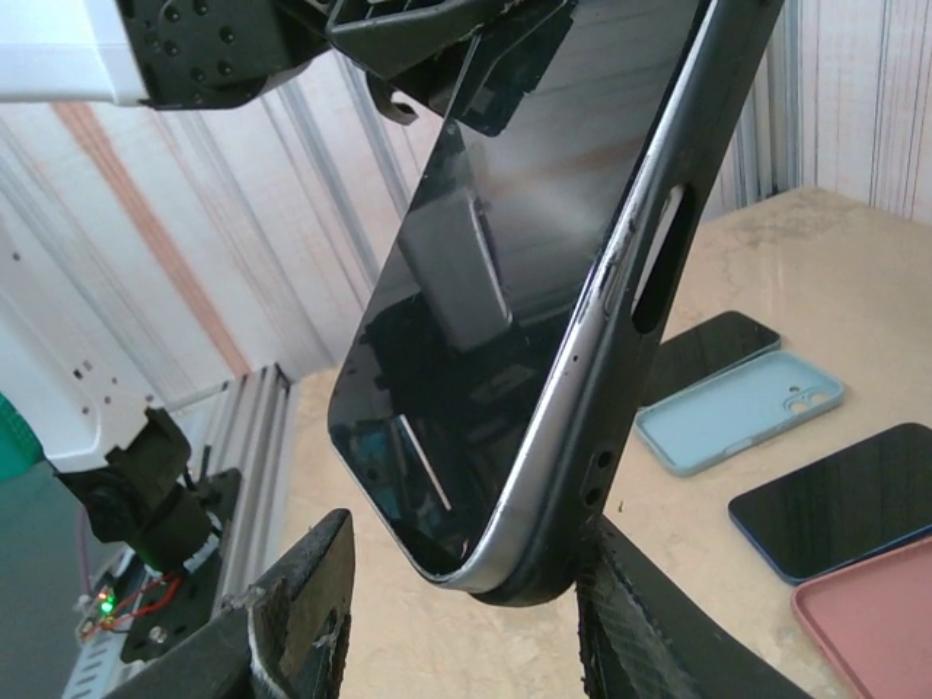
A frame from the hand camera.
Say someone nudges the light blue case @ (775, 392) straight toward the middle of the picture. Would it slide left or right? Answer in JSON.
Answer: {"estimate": "left"}
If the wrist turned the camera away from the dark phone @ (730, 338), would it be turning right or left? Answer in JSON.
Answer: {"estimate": "left"}
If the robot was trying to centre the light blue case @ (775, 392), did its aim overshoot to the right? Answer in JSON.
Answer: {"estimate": "no"}
